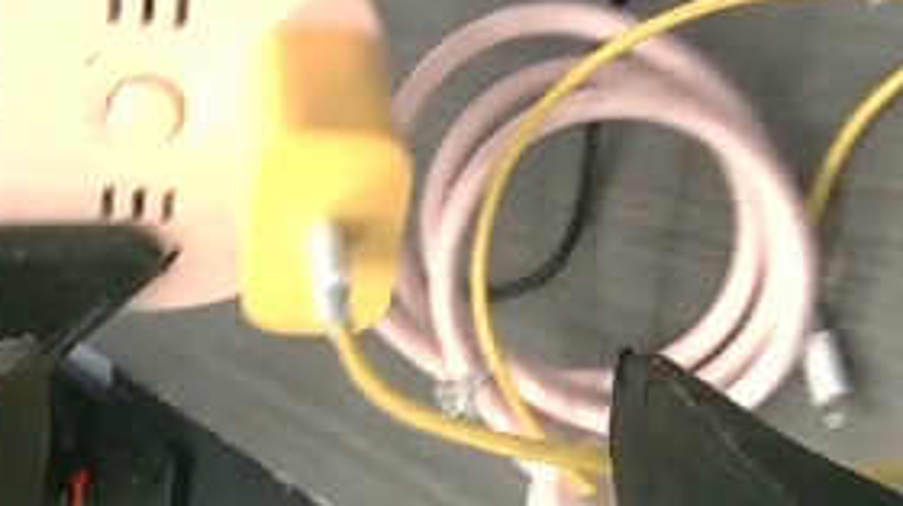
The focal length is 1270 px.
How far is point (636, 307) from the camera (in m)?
0.322
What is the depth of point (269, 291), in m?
0.226
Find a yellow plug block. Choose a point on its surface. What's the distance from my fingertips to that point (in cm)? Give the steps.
Where the fingertips would meet: at (319, 376), depth: about 14.9 cm
Yellow plug block: at (327, 146), depth: about 21.2 cm
Ahead = object depth - fingertip depth = 21.2 - 14.9 = 6.3 cm
Right of the fingertips: about 0.0 cm
Down from the fingertips: about -3.1 cm
Total distance = sqrt(ahead^2 + right^2 + down^2) = sqrt(6.3^2 + 0.0^2 + (-3.1)^2) = 7.0 cm
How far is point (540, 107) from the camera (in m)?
0.279
